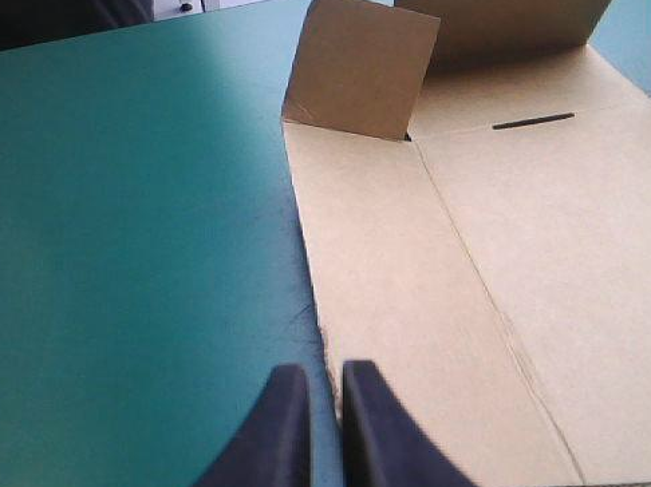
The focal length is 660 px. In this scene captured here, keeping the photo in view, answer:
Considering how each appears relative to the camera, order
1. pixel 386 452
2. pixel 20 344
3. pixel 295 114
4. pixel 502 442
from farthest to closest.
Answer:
1. pixel 295 114
2. pixel 20 344
3. pixel 502 442
4. pixel 386 452

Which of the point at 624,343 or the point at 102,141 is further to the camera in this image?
the point at 102,141

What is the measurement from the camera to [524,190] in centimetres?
43.6

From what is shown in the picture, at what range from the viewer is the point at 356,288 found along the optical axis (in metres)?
0.36

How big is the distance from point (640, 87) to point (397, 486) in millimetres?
521

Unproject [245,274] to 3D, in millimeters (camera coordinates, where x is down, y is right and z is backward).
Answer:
(19, -49, -402)

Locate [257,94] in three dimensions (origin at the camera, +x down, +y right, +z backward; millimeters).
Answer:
(-129, -58, -571)

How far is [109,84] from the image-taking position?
612 millimetres

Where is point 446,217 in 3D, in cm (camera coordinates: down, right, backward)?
(-1.6, 7.6, -41.8)

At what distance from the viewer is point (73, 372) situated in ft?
1.17

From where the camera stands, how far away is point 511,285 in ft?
1.23

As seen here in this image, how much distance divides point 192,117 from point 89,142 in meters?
0.09

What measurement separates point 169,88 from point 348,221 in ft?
0.92

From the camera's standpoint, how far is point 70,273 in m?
0.42

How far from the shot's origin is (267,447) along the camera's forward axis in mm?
87

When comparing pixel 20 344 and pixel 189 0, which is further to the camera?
pixel 189 0

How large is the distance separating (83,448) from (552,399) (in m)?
0.23

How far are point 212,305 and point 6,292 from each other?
0.439 ft

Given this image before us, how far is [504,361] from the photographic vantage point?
1.103ft

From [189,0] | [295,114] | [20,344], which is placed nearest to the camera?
[20,344]

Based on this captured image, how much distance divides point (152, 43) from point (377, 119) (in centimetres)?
31.3

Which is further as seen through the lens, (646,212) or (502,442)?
(646,212)

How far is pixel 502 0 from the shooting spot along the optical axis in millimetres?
498
